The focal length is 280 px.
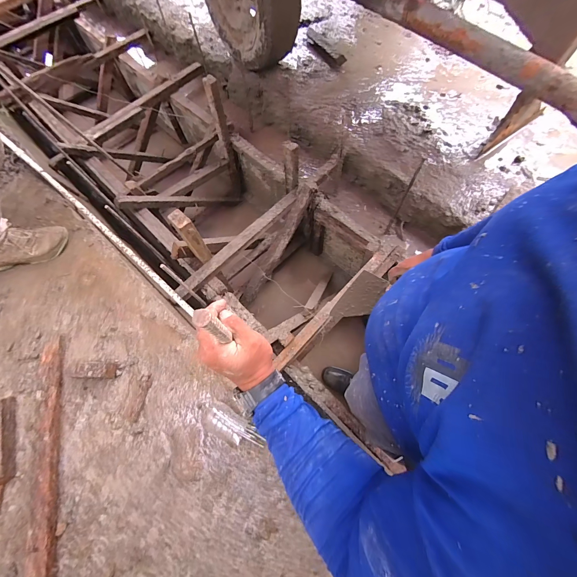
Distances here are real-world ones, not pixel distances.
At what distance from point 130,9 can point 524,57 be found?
200.4 centimetres

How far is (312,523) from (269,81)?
1.603m

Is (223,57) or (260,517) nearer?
(260,517)

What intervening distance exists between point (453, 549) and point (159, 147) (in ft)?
7.588

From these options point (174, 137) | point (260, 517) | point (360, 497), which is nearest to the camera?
point (360, 497)

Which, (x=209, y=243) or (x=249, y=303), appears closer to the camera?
(x=209, y=243)

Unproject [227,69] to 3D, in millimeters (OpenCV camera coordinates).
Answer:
(-315, -1124, 1448)

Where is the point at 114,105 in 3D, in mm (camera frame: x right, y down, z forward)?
(-1131, -1185, 1832)

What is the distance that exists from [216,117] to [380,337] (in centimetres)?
125.7

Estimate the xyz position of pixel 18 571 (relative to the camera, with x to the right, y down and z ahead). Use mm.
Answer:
(-667, 698, 697)

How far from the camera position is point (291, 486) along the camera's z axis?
34.8 centimetres

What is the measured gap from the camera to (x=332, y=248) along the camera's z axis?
1450mm

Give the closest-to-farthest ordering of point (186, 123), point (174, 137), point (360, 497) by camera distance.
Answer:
point (360, 497) < point (186, 123) < point (174, 137)

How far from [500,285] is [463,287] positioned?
0.037 metres

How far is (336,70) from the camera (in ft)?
4.590

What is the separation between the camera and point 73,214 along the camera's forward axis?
108.8cm

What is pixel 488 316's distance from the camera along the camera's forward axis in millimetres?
212

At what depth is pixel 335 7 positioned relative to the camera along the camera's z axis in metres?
1.574

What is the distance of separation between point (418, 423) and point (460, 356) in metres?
0.067

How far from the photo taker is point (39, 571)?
25.58 inches

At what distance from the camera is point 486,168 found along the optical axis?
1136 millimetres

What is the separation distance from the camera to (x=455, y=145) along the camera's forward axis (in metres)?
1.180

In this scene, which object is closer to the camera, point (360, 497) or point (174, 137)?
point (360, 497)
